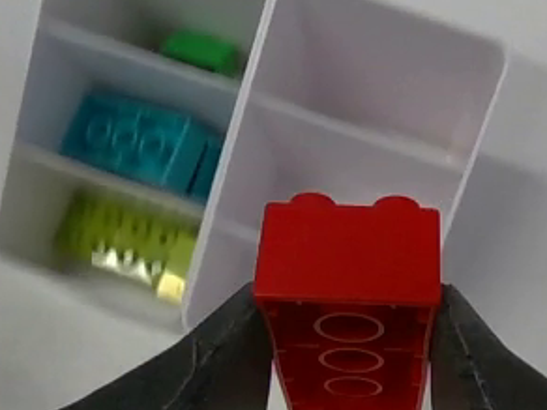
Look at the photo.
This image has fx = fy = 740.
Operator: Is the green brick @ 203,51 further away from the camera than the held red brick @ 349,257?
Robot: yep
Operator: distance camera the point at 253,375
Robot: 12.5cm
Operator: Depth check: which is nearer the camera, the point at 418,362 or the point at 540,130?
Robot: the point at 418,362
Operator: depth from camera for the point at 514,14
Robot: 42.0cm
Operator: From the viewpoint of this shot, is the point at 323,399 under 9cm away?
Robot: nope
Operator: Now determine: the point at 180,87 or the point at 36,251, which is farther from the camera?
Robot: the point at 36,251
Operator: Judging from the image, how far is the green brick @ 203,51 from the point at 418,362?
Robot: 27.1cm
